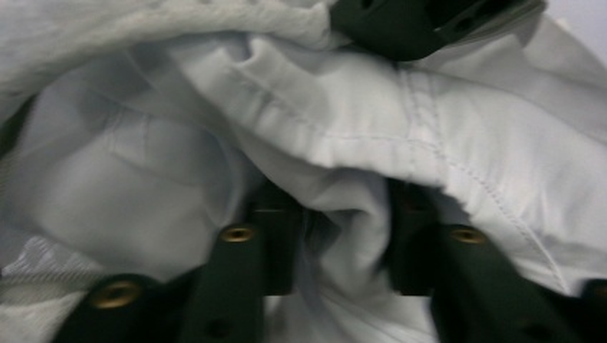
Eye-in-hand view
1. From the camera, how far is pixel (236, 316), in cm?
4.4
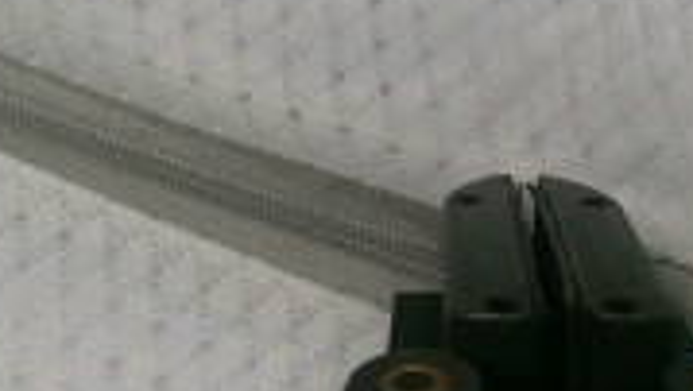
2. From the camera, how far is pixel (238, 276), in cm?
10.5
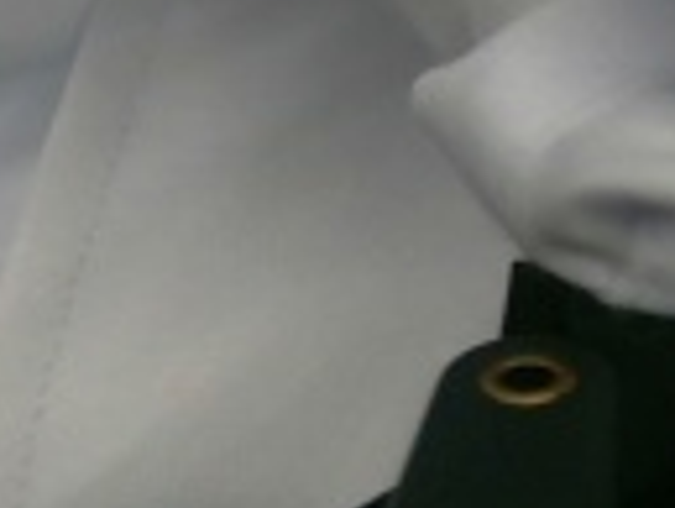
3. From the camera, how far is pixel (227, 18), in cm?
13.9
